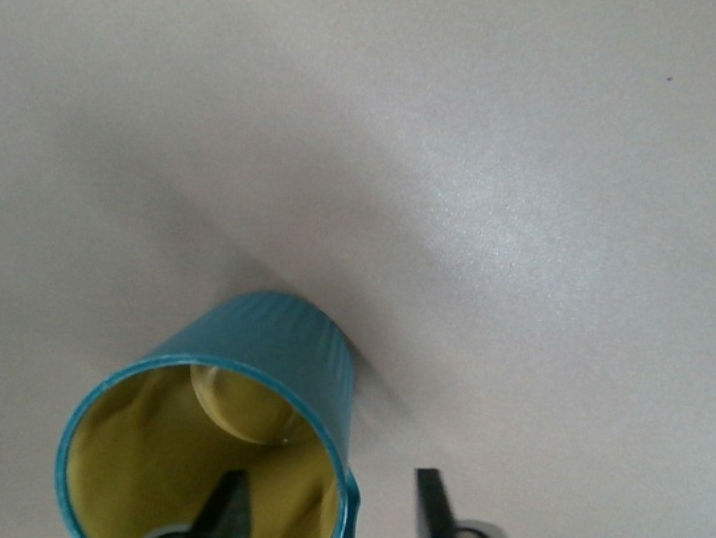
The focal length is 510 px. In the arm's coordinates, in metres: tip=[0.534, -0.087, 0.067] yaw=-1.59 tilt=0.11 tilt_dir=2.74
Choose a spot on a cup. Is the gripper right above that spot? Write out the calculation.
Cup: at (223, 439)
Going straight down, the gripper lands at: (331, 493)
Error right in the image ≈ -0.053 m
Error up in the image ≈ -0.010 m (measured in the arm's xy plane; from this camera angle, the point appears above the landing spot)
Image right, in the arm's axes = (cos(yaw), sin(yaw)) = (cos(-1.59), sin(-1.59)) = (-0.019, -1.000)
Image up, in the arm's axes = (-sin(yaw), cos(yaw)) = (1.000, -0.019)
Move = error right × image right + error up × image up = -0.053 × (-0.019, -1.000) + (-0.010) × (1.000, -0.019) = (-0.009, 0.053) m
New position = tip + move = (0.534, -0.087) + (-0.009, 0.053) = (0.525, -0.034) m
Length of the move = √((-0.009)² + 0.053²) = 0.054 m
Lined up (within 0.02 m)? 0.054 ≥ 0.02, so no
